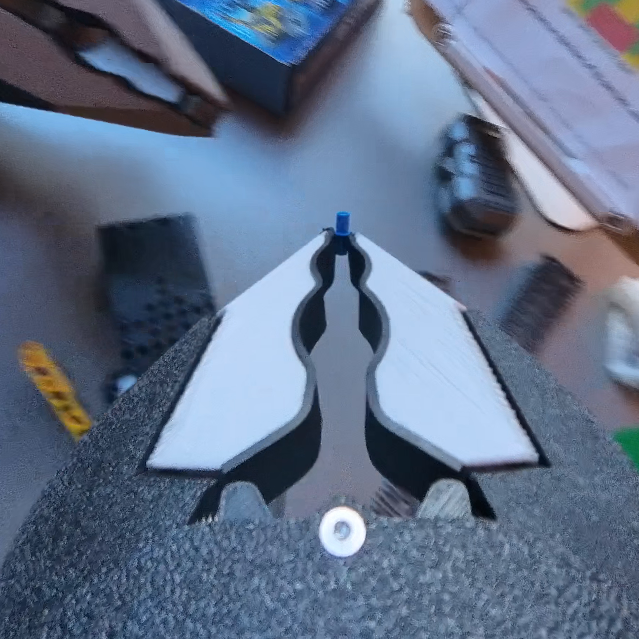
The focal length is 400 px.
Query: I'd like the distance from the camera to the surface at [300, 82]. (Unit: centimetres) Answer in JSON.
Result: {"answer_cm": 30.3}
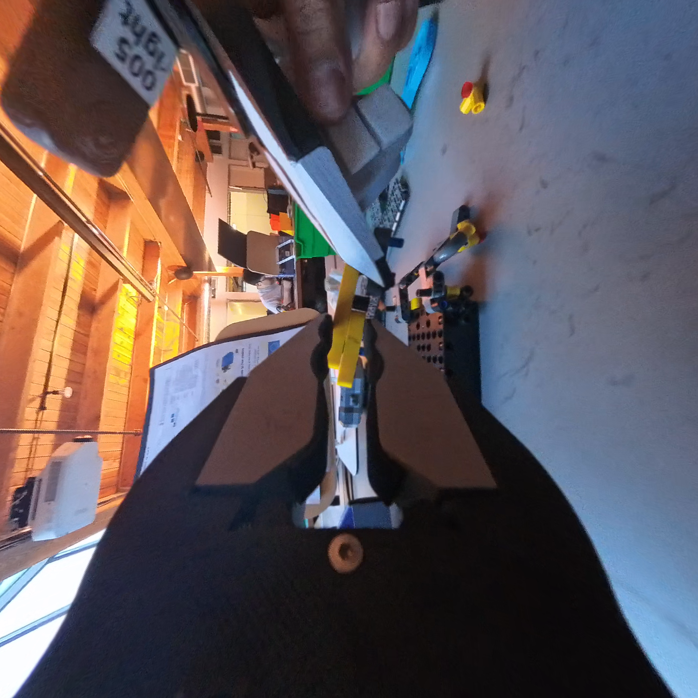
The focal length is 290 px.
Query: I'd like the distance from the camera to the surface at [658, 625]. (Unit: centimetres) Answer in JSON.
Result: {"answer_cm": 9.6}
